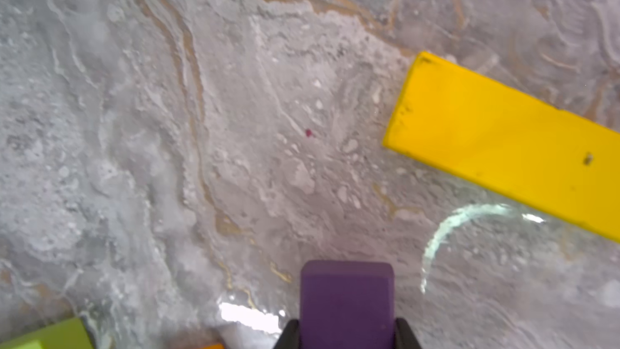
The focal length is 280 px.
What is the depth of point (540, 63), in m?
0.100
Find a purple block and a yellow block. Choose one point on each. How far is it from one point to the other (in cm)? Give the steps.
Purple block: pixel (347, 290), depth ≈ 8.5 cm
Yellow block: pixel (466, 125), depth ≈ 8.7 cm
Difference across the image ≈ 6.0 cm
Depth difference = 8.7 - 8.5 = 0.2 cm
Distance = √(difference across the image² + depth difference²) = √(6.0² + 0.2²) = 6.0 cm
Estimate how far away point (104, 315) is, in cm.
11.0
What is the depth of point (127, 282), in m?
0.109
